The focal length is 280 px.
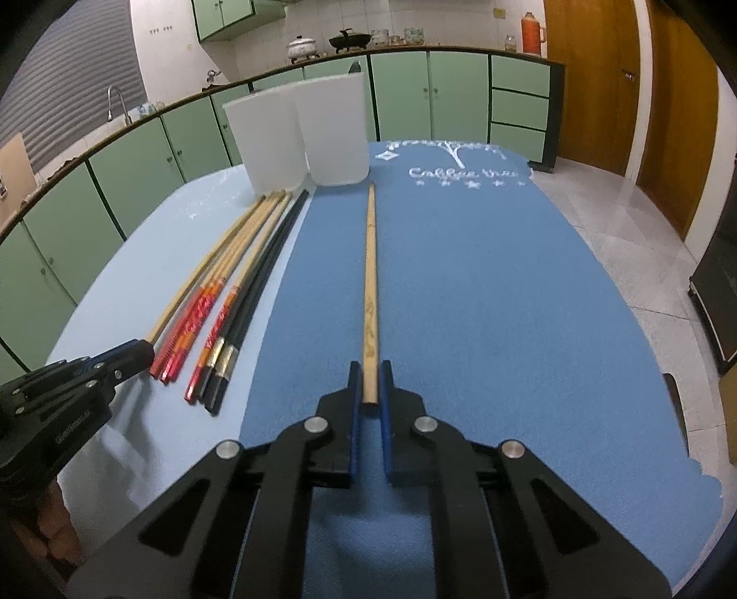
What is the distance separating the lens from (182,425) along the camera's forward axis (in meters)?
0.119

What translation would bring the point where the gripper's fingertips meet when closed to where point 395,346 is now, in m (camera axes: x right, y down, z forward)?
(0.012, -0.014, 0.015)

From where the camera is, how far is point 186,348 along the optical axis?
0.499ft

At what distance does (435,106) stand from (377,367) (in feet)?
5.919

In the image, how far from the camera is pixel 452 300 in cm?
16.1

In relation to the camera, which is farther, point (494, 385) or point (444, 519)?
point (494, 385)

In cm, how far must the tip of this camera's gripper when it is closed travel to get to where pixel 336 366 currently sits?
2.1

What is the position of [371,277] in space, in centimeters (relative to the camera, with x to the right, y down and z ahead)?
(0.1, -1.5, 17.3)

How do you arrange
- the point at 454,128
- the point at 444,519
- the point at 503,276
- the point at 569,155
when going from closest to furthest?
the point at 444,519 < the point at 503,276 < the point at 454,128 < the point at 569,155

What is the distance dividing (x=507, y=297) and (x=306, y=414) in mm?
131

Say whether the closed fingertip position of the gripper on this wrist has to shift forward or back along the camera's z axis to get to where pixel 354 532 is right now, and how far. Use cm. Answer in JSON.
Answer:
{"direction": "back", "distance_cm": 4.5}

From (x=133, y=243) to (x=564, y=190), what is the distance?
6.180ft

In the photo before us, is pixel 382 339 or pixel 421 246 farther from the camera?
pixel 421 246

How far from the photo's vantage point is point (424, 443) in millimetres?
75

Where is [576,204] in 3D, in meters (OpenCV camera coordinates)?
(1.131, -0.530, 1.177)

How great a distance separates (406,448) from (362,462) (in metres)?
0.042

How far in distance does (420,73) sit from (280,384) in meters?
1.824

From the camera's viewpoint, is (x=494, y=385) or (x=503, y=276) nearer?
(x=494, y=385)

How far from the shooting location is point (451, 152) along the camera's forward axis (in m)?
0.333

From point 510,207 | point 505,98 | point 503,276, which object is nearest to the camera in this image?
point 503,276

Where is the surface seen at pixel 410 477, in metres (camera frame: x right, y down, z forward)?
(0.011, 0.049, 0.067)

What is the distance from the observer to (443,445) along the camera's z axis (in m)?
0.070

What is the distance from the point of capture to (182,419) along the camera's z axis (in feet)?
0.400

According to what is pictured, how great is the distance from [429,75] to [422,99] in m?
0.173

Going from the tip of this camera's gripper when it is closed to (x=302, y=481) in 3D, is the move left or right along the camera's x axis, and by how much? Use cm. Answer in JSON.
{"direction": "left", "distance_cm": 1.8}

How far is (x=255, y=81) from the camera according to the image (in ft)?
4.865

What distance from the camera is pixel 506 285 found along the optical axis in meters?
0.164
